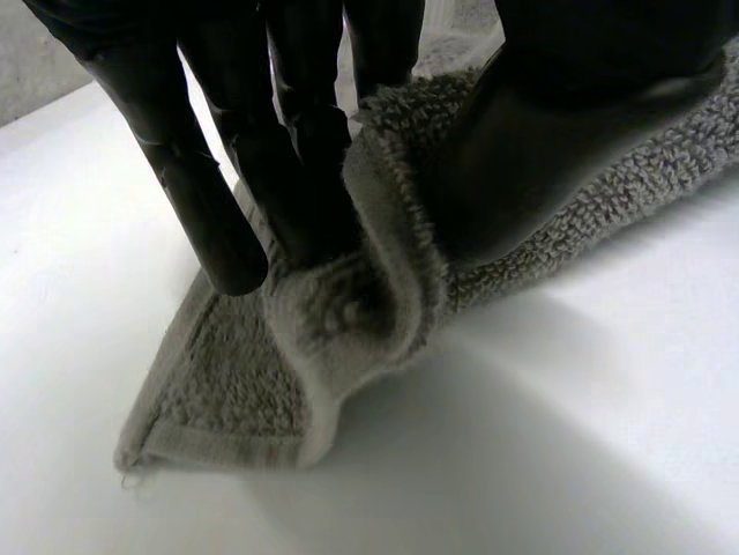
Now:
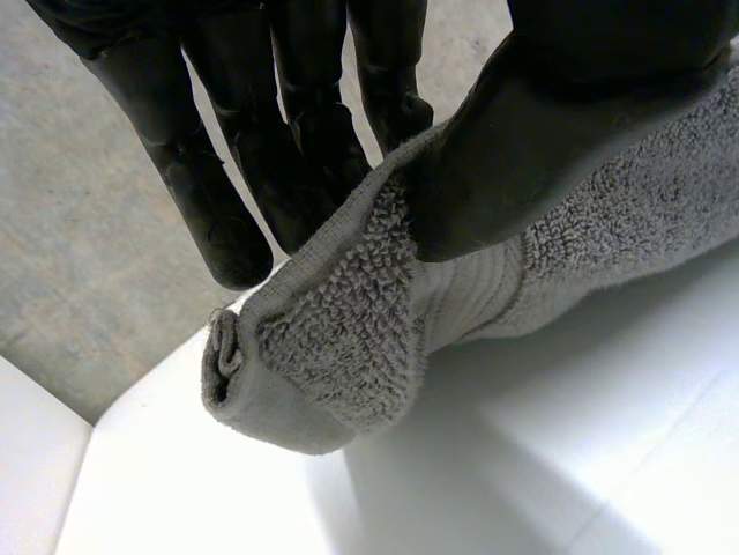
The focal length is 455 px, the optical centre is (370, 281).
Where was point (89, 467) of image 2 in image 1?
out of view
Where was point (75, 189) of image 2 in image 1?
out of view
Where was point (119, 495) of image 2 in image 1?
out of view
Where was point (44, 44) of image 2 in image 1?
out of view
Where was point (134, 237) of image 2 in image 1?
out of view
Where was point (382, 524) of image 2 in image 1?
out of view
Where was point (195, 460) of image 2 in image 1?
out of view
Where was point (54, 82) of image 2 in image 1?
out of view
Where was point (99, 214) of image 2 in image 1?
out of view
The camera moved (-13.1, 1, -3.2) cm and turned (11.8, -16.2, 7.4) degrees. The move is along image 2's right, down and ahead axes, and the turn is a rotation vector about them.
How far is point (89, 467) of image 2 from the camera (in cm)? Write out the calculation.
In image 1: out of view, so can't triangulate
Estimated depth ≈ 47.9 cm
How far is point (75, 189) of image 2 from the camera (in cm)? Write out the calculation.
In image 1: out of view, so can't triangulate
Estimated depth ≈ 53.5 cm
